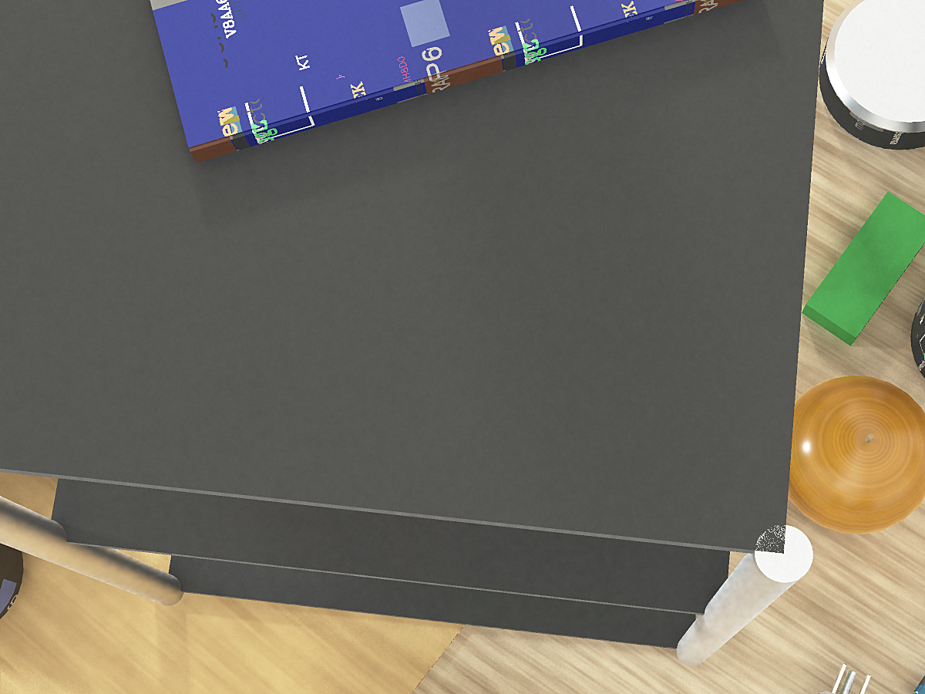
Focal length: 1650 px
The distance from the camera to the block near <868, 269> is 86.9 cm.
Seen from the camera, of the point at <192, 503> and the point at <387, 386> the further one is the point at <192, 503>.
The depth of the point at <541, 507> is 46.2 cm.
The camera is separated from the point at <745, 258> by 47.6 cm.
